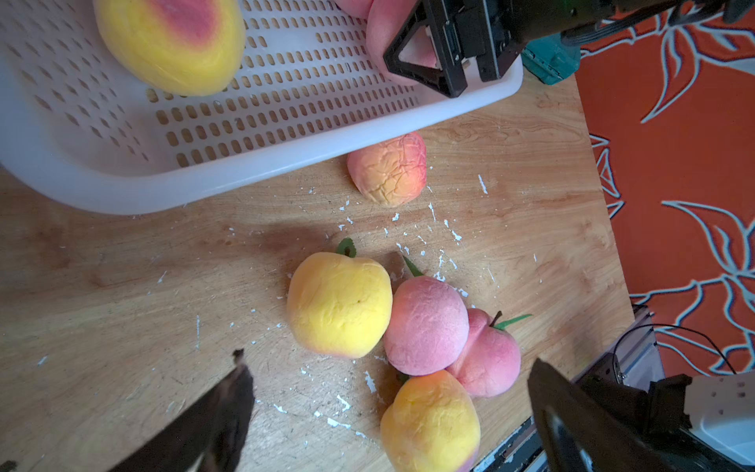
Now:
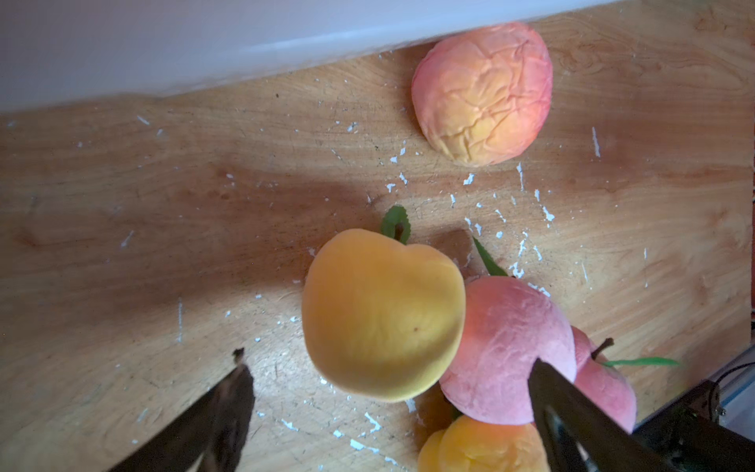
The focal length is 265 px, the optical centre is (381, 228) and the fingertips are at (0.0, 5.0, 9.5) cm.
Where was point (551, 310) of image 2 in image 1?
[448, 290]
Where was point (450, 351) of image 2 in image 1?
[383, 317]
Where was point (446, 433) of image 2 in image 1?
[396, 393]
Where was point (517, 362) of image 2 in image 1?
[427, 322]
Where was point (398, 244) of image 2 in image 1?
[345, 256]
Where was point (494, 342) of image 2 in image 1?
[413, 313]
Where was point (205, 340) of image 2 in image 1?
[215, 346]
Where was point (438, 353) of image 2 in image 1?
[374, 317]
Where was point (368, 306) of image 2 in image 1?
[329, 291]
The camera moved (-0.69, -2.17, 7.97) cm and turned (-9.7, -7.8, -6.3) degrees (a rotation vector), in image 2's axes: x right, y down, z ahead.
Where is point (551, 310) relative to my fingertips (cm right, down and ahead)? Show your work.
Same point in image 1: (448, 290)
Lens distortion: small
Without the rotation = (448, 290) rotated by (9.7, 7.8, 6.3) degrees = (481, 255)
Disparity in x = 481 - 551 = -70 px
Pixels from centre = 481 - 381 = 100 px
Depth = (focal length · move right - pixels from centre · move ahead) / disparity = (265 · (-0.69) - 100 · 7.97) / (-70) = (-182.85 - 797) / (-70) = -979.85 / (-70) = 14.0 cm
Right of the camera ≈ 9.0 cm
Down from the camera ≈ 4.0 cm
Offset = (right, down, depth) - fingertips = (9.0, 4.0, 14.0) - (0.0, 5.0, 9.5) = (9.0, -1.0, 4.5) cm
Between the fingers? no
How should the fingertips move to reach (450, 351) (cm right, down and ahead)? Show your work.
Same point in image 1: (383, 317)
Lens distortion: small
Without the rotation = (383, 317) rotated by (9.7, 7.8, 6.3) degrees = (411, 271)
Disparity in y = 271 - 351 = -80 px
Pixels from centre = 271 - 228 = 43 px
Depth = (focal length · move down - pixels from centre · move ahead) / disparity = (265 · (-2.17) - 43 · 7.97) / (-80) = (-575.05 - 342.71) / (-80) = -917.76 / (-80) = 11.5 cm
Right of the camera ≈ 3.0 cm
Down from the camera ≈ 5.0 cm
Offset = (right, down, depth) - fingertips = (3.0, 5.0, 11.5) - (0.0, 5.0, 9.5) = (3.0, 0.0, 2.0) cm
Between the fingers? no
